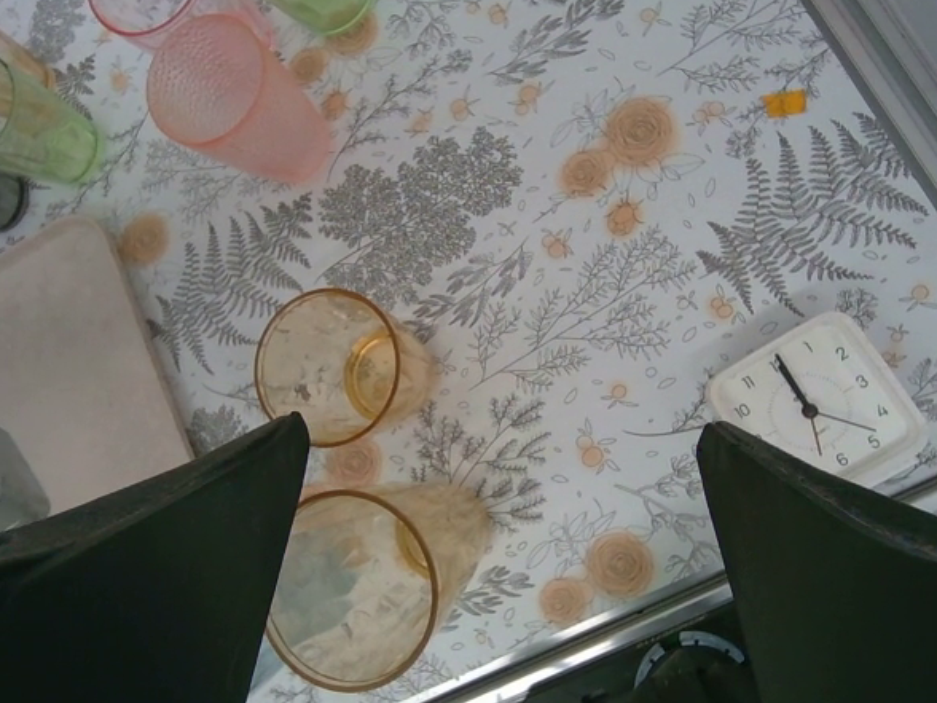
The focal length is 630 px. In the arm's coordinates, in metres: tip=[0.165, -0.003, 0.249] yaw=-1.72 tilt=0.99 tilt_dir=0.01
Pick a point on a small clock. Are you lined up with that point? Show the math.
Small clock: pixel (818, 394)
Going straight down, the gripper lands at: (597, 423)
Offset right in the picture ≈ 0.119 m
Offset up in the picture ≈ 0.017 m
Picture right, in the arm's axes = (cos(yaw), sin(yaw)) = (cos(-1.72), sin(-1.72)) = (-0.149, -0.989)
Picture up, in the arm's axes = (-sin(yaw), cos(yaw)) = (0.989, -0.149)
Move = offset right × picture right + offset up × picture up = 0.119 × (-0.149, -0.989) + 0.017 × (0.989, -0.149) = (-0.001, -0.120) m
New position = tip + move = (0.165, -0.003) + (-0.001, -0.120) = (0.164, -0.123) m
Length of the move = √((-0.001)² + (-0.120)²) = 0.120 m
Lined up (within 0.02 m)? 0.120 ≥ 0.02, so no
